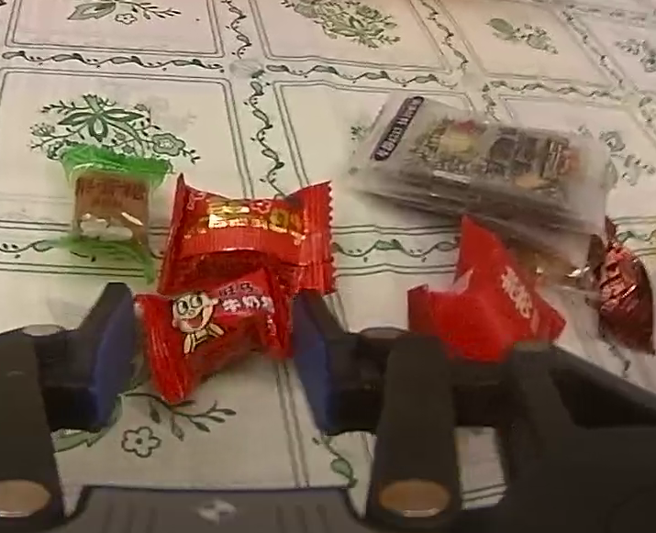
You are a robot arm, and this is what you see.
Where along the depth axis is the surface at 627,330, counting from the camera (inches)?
8.3 in
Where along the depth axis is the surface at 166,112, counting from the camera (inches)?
8.8 in
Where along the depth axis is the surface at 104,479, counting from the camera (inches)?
5.7 in
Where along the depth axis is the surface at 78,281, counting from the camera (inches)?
6.9 in
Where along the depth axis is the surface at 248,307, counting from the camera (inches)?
6.5 in
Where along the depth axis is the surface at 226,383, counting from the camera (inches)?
6.7 in
